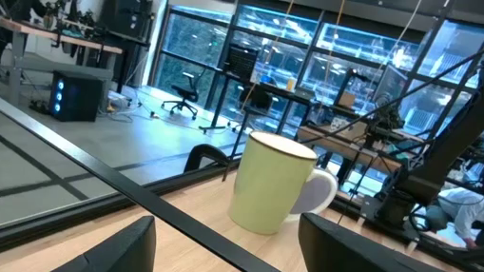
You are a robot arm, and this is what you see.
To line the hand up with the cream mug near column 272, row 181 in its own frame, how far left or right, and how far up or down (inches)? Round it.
It's 3 in to the right and 3 in down.
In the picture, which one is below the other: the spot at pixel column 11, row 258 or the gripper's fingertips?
In the picture, the spot at pixel column 11, row 258 is below the gripper's fingertips.
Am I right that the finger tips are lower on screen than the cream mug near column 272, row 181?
Yes.
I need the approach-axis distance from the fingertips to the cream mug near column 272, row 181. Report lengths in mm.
Roughly 254 mm ahead of the tips.
